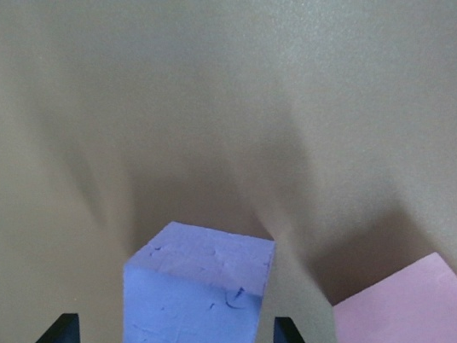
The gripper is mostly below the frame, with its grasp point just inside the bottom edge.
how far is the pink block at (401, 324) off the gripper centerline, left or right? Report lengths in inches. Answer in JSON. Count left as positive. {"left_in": -3.8}
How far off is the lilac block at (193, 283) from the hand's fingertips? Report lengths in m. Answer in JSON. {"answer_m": 0.040}
